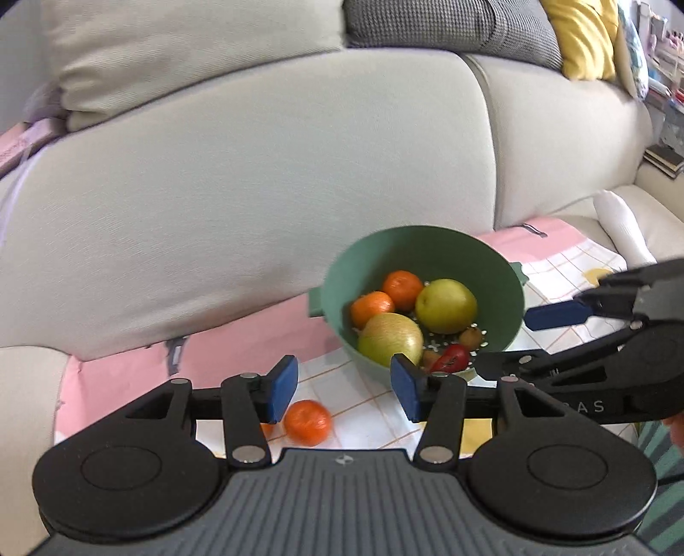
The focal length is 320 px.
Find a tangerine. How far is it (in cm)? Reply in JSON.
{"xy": [402, 286], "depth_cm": 35.6}
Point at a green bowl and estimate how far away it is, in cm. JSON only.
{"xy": [431, 252], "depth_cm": 37.4}
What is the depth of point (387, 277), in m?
0.369
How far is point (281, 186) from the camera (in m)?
0.366
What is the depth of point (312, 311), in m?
0.284
